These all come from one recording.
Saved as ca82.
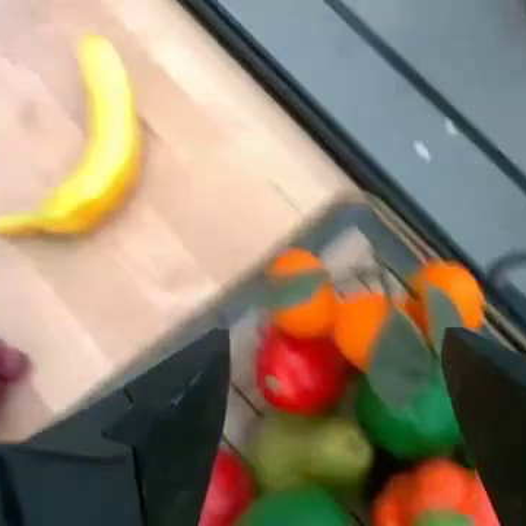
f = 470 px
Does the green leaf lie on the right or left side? right
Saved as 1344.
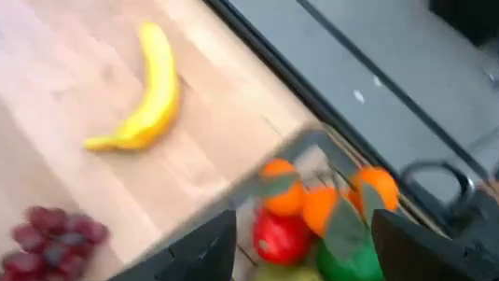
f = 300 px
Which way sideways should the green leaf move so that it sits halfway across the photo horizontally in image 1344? left
